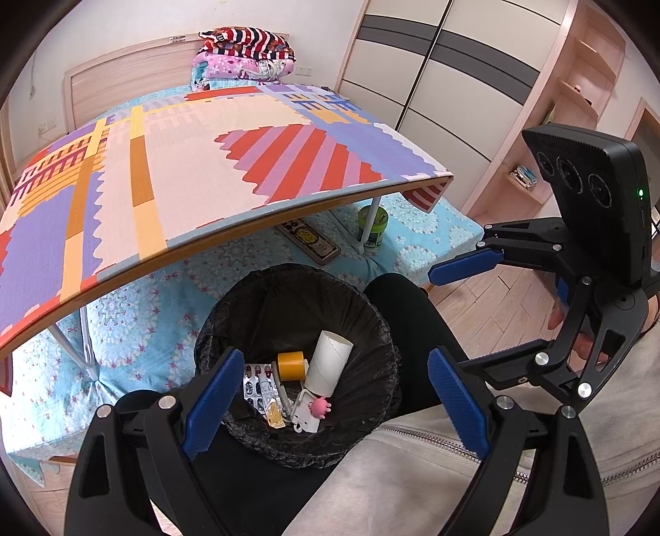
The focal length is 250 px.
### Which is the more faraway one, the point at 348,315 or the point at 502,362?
The point at 348,315.

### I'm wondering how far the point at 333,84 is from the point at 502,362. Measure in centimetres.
270.8 cm.

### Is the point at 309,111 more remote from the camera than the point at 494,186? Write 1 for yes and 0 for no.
0

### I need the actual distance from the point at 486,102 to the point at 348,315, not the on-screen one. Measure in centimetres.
175.4 cm.

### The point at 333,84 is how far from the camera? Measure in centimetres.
193.6 cm.

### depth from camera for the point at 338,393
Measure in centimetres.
37.2 cm.

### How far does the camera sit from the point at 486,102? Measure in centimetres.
113.7 cm.

